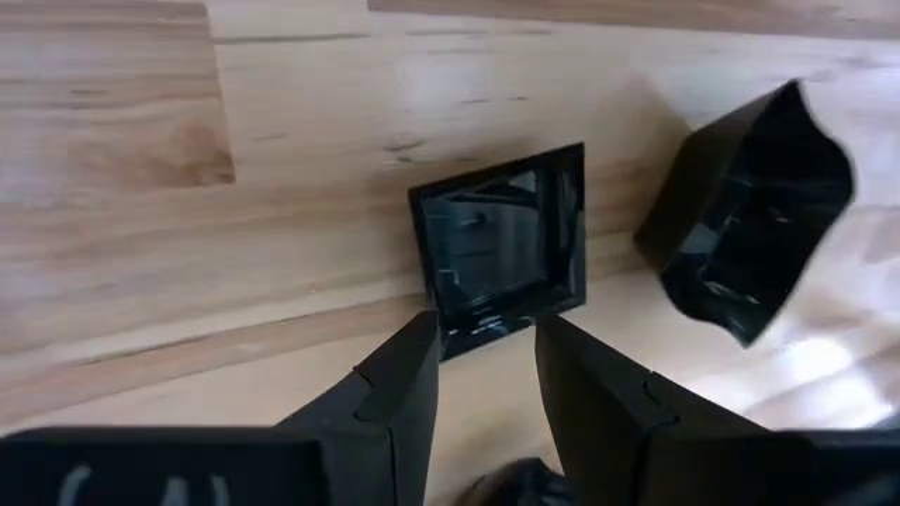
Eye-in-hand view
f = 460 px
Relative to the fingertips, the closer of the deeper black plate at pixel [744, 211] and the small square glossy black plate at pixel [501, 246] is the small square glossy black plate.
